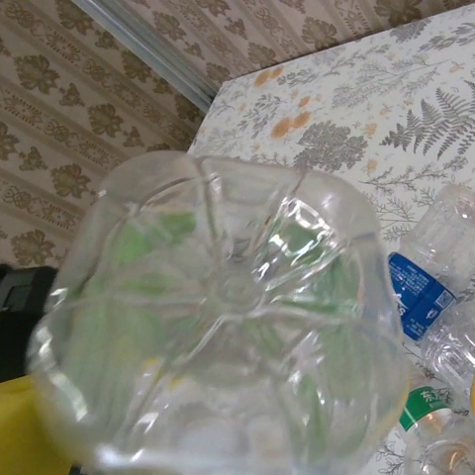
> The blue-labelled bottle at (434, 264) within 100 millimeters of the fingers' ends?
no
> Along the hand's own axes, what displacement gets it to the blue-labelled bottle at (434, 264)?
right 135 millimeters, down 87 millimeters, forward 215 millimeters
